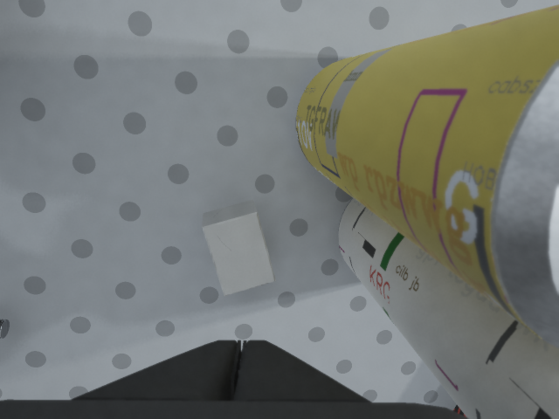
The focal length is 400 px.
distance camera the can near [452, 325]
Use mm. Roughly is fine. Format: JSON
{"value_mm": 99}

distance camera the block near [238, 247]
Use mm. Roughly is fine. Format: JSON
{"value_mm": 162}

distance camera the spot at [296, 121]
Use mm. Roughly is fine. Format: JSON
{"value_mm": 166}

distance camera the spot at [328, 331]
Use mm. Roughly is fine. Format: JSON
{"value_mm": 205}

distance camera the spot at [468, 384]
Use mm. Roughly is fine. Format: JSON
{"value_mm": 91}

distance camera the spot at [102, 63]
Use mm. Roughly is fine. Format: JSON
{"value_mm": 154}

